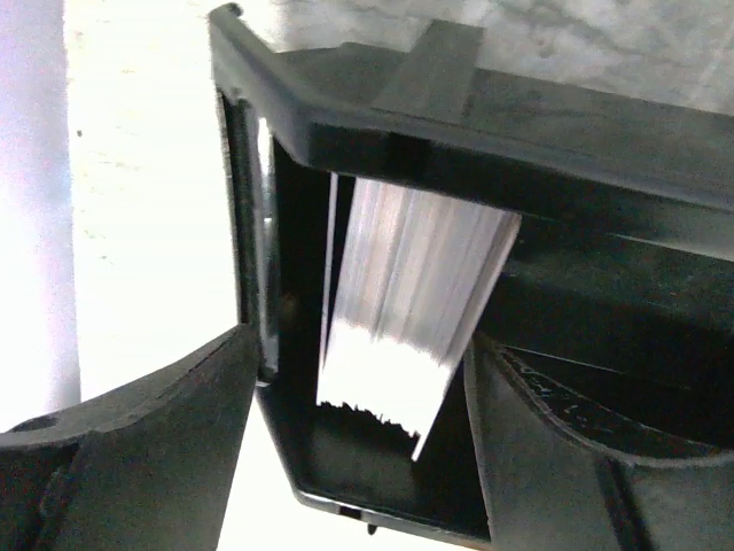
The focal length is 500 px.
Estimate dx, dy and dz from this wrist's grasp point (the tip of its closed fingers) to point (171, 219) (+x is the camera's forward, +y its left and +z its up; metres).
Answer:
(0.048, 0.075, 0.040)

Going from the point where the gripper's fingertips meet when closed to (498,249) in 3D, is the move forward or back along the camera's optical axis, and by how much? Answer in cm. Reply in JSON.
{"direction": "back", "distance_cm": 4.7}

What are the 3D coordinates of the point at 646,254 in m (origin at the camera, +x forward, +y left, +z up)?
(0.154, -0.089, 0.007)

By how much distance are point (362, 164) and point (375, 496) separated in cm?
11.4

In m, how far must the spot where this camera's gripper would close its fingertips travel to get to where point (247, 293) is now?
0.036

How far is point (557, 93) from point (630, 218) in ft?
0.225

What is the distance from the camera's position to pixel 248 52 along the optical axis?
88 mm

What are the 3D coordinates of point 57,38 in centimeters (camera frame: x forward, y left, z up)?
(20.0, 12.4, 9.5)

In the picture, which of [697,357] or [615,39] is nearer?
[615,39]

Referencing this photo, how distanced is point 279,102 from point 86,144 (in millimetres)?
144

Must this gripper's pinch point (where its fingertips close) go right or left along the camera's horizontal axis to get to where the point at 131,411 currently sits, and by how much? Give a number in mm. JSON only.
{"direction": "left", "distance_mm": 37}

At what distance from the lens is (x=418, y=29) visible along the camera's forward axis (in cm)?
13.5

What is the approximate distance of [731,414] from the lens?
0.158 m

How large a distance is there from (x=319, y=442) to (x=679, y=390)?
0.439ft

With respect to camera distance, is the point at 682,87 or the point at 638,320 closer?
the point at 682,87

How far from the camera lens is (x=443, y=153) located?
0.068 m

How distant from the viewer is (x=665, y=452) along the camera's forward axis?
60 millimetres

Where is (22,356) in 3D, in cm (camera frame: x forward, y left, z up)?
(27.2, 18.8, -4.4)

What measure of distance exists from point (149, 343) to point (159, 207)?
0.088 metres

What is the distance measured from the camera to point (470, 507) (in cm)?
15.0

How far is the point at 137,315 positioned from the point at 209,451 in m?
0.151

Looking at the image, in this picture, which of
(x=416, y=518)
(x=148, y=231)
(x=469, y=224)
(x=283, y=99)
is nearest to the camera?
(x=283, y=99)

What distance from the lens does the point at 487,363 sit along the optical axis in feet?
0.384

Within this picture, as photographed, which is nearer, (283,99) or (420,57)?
(283,99)

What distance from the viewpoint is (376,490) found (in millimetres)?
151

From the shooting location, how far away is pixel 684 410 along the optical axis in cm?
17.3

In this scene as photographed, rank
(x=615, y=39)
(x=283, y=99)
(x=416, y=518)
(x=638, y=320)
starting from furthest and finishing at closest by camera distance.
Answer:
(x=638, y=320) → (x=416, y=518) → (x=615, y=39) → (x=283, y=99)
